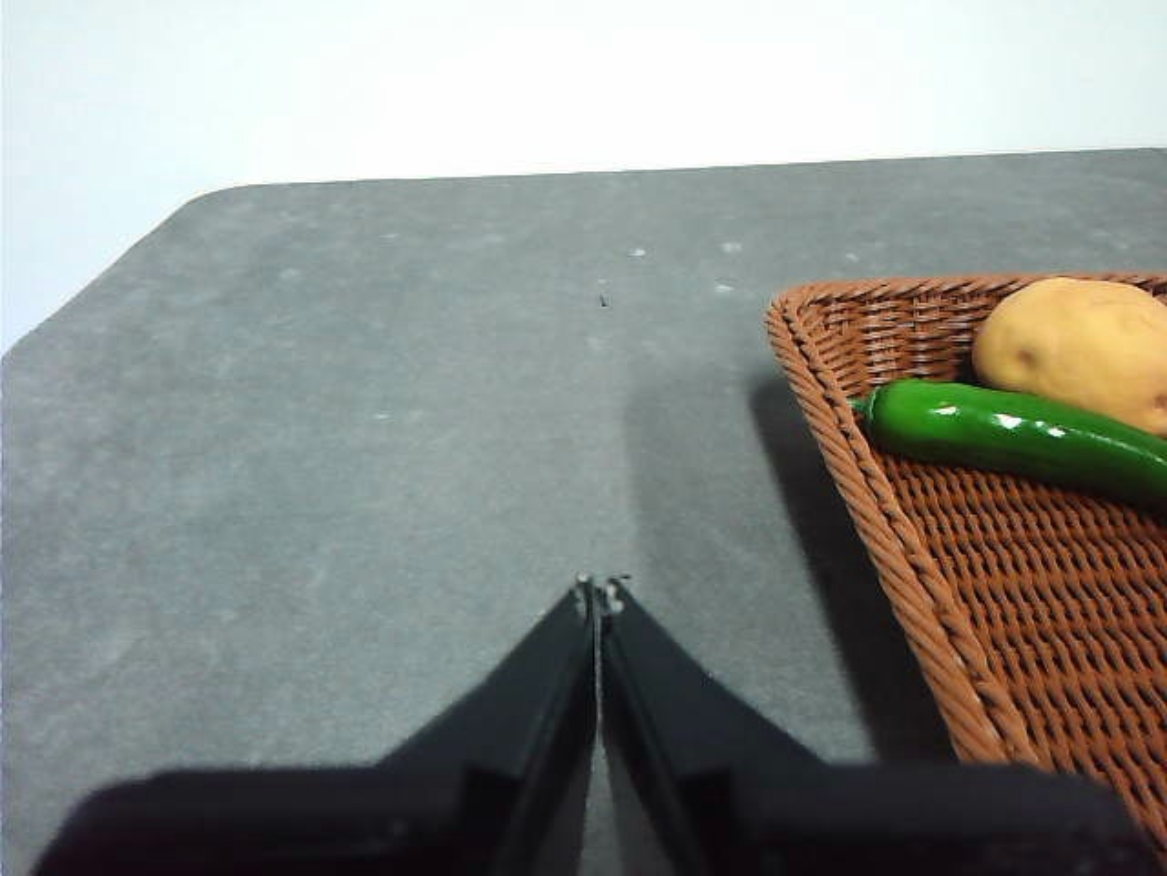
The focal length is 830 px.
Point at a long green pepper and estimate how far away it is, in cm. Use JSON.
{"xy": [958, 424], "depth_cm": 32.4}
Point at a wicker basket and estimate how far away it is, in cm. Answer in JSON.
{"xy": [1027, 588], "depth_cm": 28.0}
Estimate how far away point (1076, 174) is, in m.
0.682
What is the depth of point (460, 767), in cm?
5.7
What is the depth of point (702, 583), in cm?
30.5
